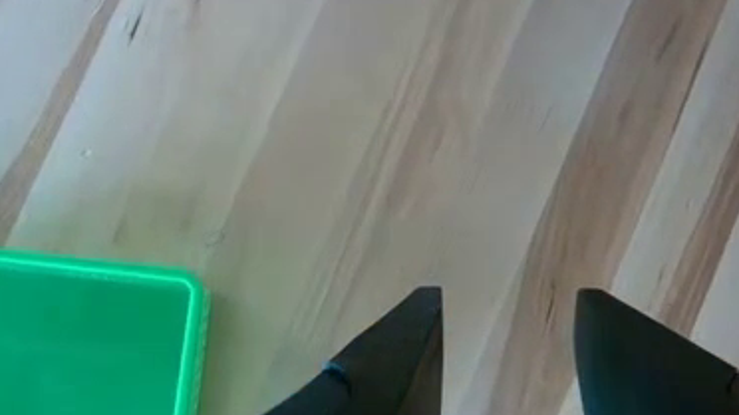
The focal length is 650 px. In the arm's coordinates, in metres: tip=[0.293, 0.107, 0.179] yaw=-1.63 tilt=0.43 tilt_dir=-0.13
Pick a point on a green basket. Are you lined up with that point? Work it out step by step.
Green basket: at (0, 340)
Spot straight below the gripper: (472, 282)
Gap right in the picture ≈ -0.217 m
Gap up in the picture ≈ -0.025 m
Picture right, in the arm's axes = (cos(yaw), sin(yaw)) = (cos(-1.63), sin(-1.63)) = (-0.059, -0.998)
Picture up, in the arm's axes = (-sin(yaw), cos(yaw)) = (0.998, -0.059)
Move = gap right · picture right + gap up · picture up = -0.217 · (-0.059, -0.998) + (-0.025) · (0.998, -0.059) = (-0.012, 0.218) m
Goal = tip + move = (0.293, 0.107) + (-0.012, 0.218) = (0.281, 0.325) m
Distance to move = √((-0.012)² + 0.218²) = 0.218 m
Lined up (within 0.02 m)? 0.218 ≥ 0.02, so no
